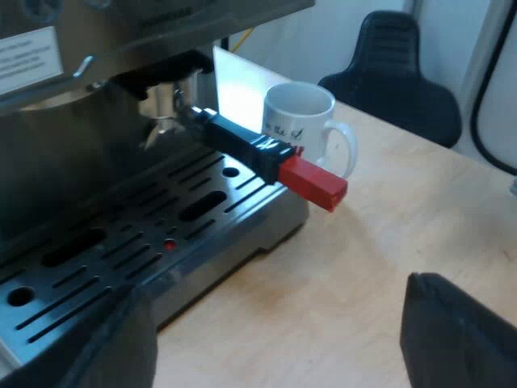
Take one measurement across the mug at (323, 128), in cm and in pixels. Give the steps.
Physical size ≈ 11.5 cm
Edge pixels: (264, 98), (356, 145)
Size in the image = √((356 - 264)² + (145 - 98)²) = 103 px
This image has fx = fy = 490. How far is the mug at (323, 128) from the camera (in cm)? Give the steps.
Depth = focal length · physical size / size in the image = 490 · 11.5 / 103 = 54.7 cm
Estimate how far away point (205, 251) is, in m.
0.415
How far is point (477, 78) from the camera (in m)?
1.323
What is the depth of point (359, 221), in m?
0.543
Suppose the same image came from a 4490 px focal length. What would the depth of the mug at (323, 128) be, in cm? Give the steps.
Depth = focal length · physical size / size in the image = 4490 · 11.5 / 103 = 501.3 cm
